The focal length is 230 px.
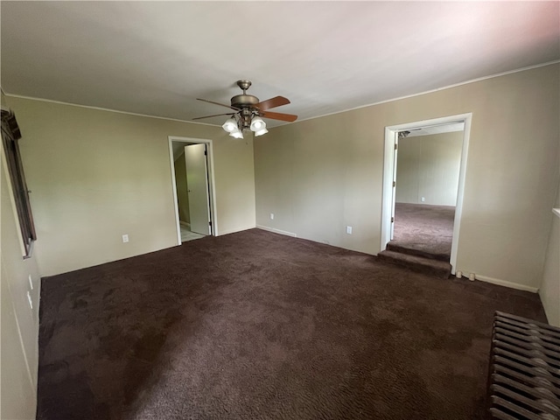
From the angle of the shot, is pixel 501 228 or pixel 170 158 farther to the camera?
pixel 170 158

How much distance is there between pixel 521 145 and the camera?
7.86ft

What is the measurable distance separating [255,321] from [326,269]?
4.69ft

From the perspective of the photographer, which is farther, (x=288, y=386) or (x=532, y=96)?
(x=532, y=96)

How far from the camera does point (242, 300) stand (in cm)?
251

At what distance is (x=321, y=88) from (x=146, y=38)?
1822 mm

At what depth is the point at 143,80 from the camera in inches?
95.1

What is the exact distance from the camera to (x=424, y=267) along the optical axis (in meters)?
3.03

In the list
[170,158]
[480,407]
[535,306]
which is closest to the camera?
[480,407]

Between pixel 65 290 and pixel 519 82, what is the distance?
5552 mm

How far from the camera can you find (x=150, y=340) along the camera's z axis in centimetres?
193

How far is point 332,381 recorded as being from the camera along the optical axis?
154cm

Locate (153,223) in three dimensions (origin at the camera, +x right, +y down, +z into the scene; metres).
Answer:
(-2.24, 0.24, 4.07)

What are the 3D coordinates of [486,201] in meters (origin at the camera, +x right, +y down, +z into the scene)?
(2.38, -0.10, 2.64)

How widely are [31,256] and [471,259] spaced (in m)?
5.07

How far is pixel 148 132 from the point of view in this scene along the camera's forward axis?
3871mm

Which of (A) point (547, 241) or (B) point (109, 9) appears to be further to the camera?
(A) point (547, 241)

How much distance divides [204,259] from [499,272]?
3912 millimetres

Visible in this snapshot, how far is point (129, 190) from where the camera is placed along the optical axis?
12.3 ft

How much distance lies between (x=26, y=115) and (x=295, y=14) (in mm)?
3532

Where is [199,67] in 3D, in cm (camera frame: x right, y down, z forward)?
(-75, -132, 213)

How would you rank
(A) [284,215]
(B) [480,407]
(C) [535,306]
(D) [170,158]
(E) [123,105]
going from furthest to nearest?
(A) [284,215] > (D) [170,158] > (E) [123,105] > (C) [535,306] > (B) [480,407]

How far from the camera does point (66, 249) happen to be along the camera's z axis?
3250 mm
